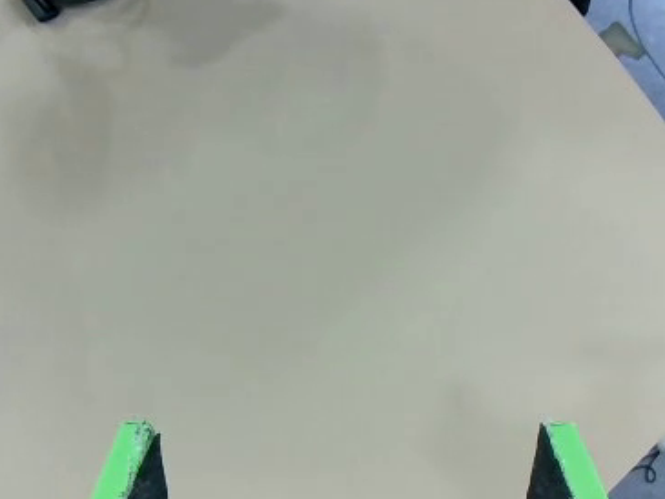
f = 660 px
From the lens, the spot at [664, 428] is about 0.450 metres away.
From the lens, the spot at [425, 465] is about 0.423 metres away.
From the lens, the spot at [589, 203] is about 0.474 metres away.
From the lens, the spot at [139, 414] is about 0.406 metres away.
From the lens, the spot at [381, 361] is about 0.432 metres away.
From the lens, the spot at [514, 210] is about 0.465 metres away.
